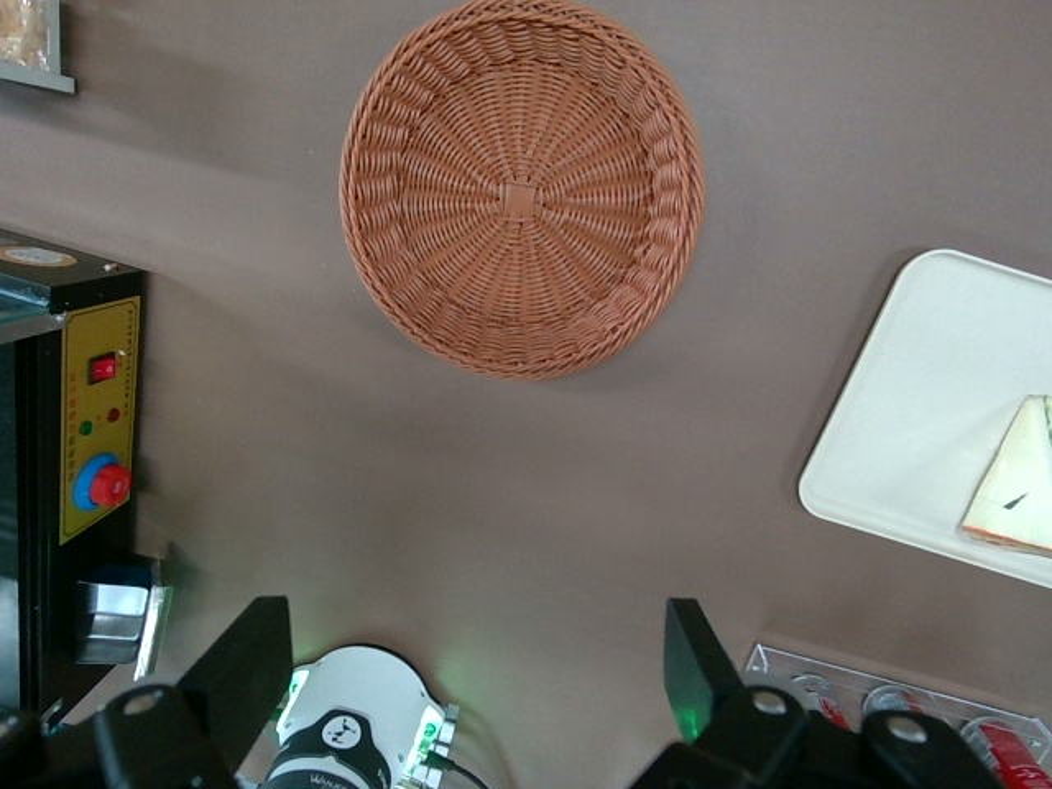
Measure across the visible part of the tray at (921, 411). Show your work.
True size ≈ 27.1 cm
Opposite edges: (921, 546), (1007, 266)
Size in the image = √((1007 - 921)² + (546 - 266)²) = 293 px
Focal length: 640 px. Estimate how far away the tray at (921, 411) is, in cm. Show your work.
Distance from the camera = focal length × true size / size in the image = 640 × 27.1 / 293 = 59.2 cm
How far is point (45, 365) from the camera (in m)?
0.52
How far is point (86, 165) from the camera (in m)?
0.59
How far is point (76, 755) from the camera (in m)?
0.10
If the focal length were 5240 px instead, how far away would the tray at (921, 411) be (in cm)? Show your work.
Distance from the camera = focal length × true size / size in the image = 5240 × 27.1 / 293 = 484.7 cm
